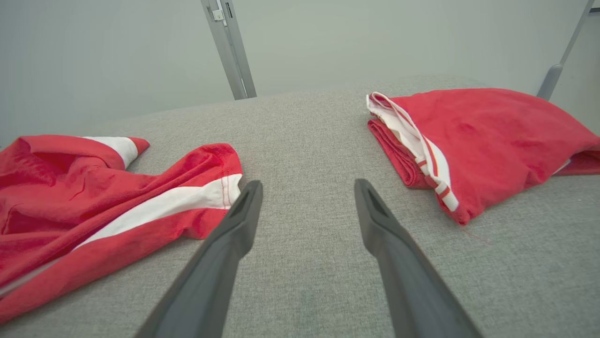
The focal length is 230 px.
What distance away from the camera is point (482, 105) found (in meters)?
0.238

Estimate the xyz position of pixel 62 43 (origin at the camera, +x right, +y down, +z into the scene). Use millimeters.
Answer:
(-632, -336, 580)

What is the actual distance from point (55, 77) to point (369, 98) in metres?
0.888

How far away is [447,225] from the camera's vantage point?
0.571 feet

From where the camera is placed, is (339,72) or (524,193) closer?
(524,193)

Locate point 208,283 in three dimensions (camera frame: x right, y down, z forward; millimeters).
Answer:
(-24, 31, 62)

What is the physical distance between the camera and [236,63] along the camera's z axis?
25.54 inches

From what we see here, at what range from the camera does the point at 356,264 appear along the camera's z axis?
0.534 ft

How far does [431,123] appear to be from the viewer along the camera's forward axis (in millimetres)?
238

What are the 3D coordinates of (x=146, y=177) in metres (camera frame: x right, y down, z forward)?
(-0.146, 0.008, 0.220)

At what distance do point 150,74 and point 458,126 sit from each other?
754mm

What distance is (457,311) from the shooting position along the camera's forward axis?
0.181ft

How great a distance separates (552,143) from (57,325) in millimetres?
408

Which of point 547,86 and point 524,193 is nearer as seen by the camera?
point 524,193

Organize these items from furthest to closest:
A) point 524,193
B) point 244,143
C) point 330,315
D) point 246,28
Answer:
1. point 246,28
2. point 244,143
3. point 524,193
4. point 330,315

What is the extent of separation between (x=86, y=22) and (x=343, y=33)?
0.657 m

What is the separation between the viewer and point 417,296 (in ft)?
0.199

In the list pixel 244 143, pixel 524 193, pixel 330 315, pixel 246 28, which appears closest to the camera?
pixel 330 315

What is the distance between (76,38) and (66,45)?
0.131 ft

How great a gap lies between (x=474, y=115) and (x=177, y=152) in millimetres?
336

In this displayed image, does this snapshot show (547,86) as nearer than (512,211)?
No

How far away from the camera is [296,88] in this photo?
0.698 metres

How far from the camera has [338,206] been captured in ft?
0.650
